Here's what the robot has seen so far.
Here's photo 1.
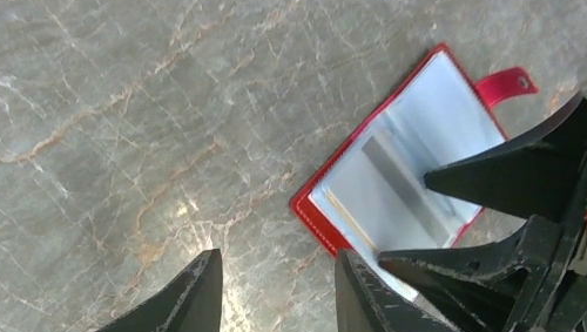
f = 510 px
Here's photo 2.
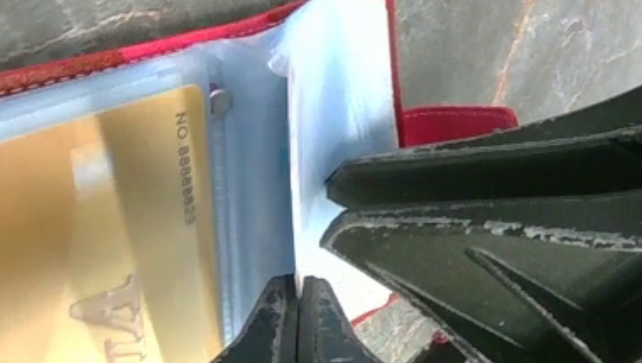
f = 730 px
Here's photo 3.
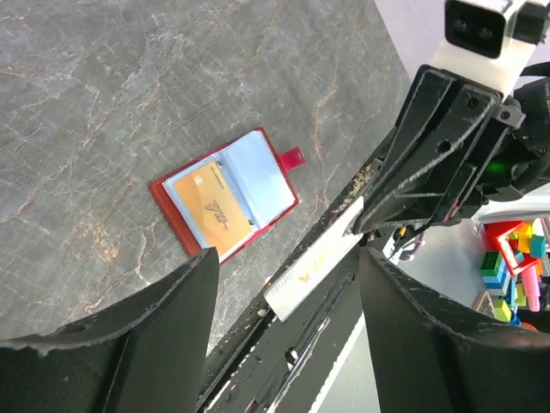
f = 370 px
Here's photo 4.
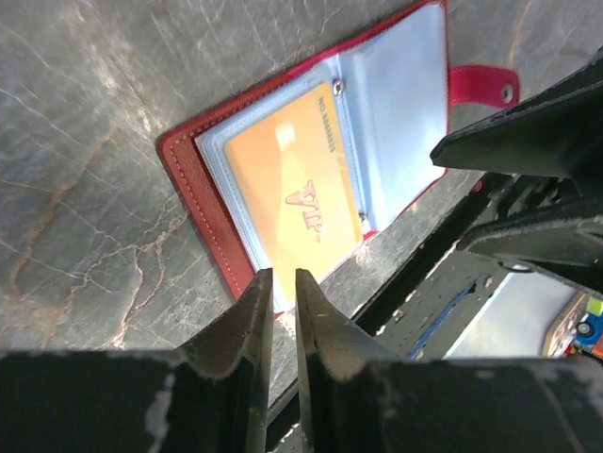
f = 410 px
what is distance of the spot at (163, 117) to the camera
Roughly 0.134 m
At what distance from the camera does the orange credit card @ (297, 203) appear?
Roughly 0.175 m
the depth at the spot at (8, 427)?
Roughly 0.029 m
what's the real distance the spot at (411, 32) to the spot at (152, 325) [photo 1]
Roughly 0.296 m
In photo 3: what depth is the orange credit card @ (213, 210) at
Roughly 0.377 m
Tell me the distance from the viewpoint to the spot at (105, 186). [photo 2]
Roughly 0.140 m
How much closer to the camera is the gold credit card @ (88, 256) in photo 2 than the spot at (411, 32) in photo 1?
0.202 m
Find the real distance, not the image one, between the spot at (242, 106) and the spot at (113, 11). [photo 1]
Roughly 0.080 m
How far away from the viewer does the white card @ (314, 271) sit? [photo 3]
Roughly 0.242 m
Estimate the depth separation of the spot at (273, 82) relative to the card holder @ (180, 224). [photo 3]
Roughly 0.113 m
